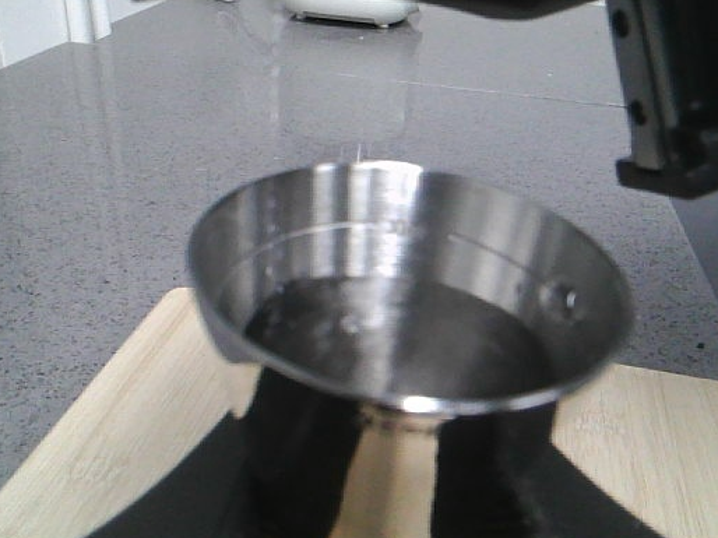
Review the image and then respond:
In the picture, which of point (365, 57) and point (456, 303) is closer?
point (456, 303)

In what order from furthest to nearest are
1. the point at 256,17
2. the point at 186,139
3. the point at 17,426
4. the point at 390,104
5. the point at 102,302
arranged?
the point at 256,17, the point at 390,104, the point at 186,139, the point at 102,302, the point at 17,426

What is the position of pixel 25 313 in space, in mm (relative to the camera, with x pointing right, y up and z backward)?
(-169, -22, -360)

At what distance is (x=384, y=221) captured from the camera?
0.327 ft

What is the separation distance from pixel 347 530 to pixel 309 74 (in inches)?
28.14

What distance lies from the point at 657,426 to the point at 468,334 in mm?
224

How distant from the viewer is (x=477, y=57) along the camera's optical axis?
852 millimetres

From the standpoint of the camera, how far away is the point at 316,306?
0.322 feet

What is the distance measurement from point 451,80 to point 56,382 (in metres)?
0.569

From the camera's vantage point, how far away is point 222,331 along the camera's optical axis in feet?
0.210

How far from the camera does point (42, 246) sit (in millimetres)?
415

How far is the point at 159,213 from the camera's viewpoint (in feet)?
1.504

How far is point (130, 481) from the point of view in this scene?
252 mm

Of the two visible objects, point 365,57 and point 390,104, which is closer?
point 390,104

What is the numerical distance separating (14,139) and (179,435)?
379 millimetres

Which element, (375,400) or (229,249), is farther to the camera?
(229,249)

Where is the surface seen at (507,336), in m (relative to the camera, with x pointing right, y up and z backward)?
(0.021, -0.009, -0.098)

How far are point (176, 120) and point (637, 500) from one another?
1.584 ft

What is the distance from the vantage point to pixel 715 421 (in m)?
0.292

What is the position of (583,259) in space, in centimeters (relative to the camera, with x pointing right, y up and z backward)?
(2.8, 0.1, -8.7)

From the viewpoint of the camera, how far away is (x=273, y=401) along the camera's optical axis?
0.211 ft

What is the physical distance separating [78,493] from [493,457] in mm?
212

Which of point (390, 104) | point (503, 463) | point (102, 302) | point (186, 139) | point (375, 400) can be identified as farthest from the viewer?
point (390, 104)
